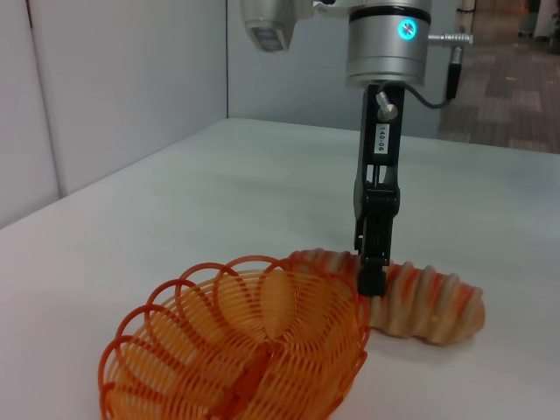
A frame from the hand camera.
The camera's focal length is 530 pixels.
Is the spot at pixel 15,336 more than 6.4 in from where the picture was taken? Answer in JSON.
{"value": true}
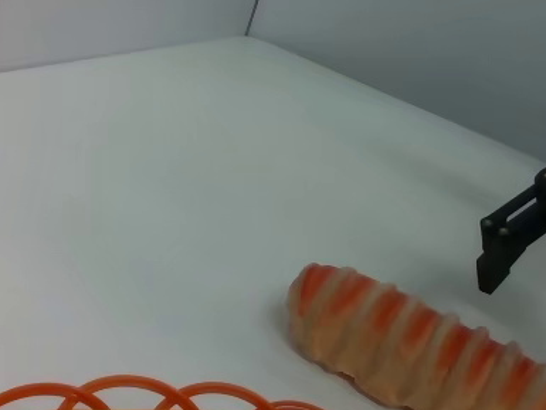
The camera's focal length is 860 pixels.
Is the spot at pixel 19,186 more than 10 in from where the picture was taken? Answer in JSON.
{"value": true}
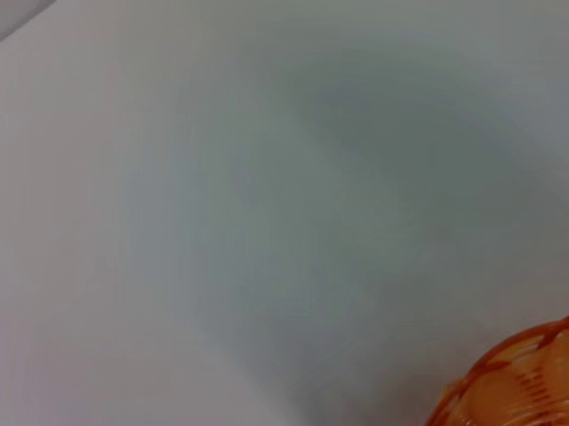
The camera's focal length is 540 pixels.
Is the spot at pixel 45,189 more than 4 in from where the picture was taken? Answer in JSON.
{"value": true}
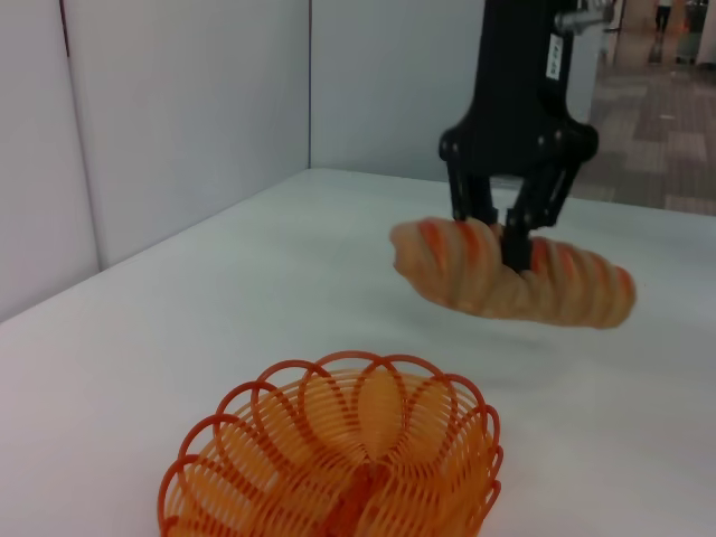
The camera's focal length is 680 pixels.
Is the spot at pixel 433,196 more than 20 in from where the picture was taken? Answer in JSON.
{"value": true}
